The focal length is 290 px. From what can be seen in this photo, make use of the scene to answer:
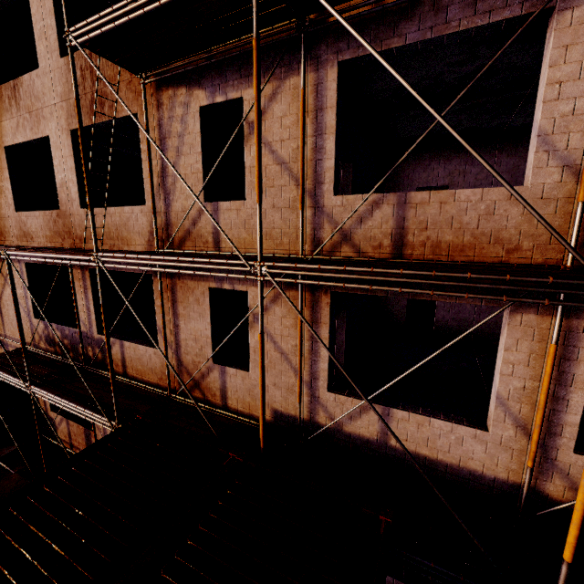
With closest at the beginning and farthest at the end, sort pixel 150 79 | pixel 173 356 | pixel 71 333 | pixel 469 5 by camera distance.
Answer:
pixel 469 5, pixel 150 79, pixel 173 356, pixel 71 333

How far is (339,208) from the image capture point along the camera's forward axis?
17.8 feet

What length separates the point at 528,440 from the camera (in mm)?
4750

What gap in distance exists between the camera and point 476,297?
3203 millimetres

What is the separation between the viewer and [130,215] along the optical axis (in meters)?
7.95

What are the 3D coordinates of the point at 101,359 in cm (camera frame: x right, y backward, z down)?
(-639, -980, 225)

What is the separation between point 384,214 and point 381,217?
2.5 inches

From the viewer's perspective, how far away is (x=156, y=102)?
271 inches

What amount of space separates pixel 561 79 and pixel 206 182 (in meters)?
6.03

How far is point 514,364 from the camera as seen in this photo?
4652 mm

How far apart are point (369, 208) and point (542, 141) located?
8.09ft

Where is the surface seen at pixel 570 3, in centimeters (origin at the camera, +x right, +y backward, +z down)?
(353, -370, -366)

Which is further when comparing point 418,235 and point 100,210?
point 100,210

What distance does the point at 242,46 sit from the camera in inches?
215

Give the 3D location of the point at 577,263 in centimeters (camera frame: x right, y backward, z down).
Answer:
(401, -411, -40)

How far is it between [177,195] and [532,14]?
6.93 metres

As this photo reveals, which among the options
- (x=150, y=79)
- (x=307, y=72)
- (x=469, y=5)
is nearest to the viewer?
(x=469, y=5)

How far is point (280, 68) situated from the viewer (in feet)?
17.9

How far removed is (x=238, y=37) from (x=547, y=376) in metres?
7.62

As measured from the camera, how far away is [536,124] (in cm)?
412

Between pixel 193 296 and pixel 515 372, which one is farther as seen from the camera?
pixel 193 296

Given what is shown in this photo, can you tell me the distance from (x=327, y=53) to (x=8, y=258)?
9.07 metres

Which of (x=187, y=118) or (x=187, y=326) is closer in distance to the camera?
(x=187, y=118)
